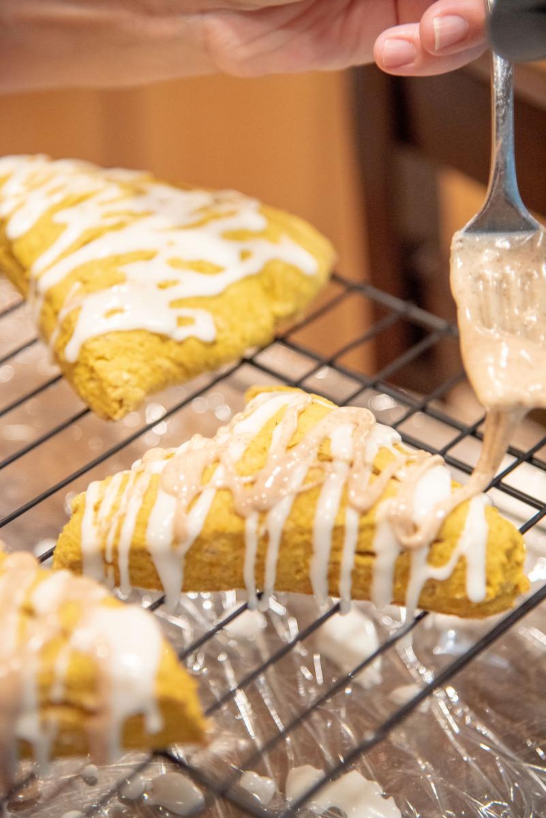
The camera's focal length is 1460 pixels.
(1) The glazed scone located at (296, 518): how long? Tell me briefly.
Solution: The estimated length of the glazed scone located at (296, 518) is 4.2 in.
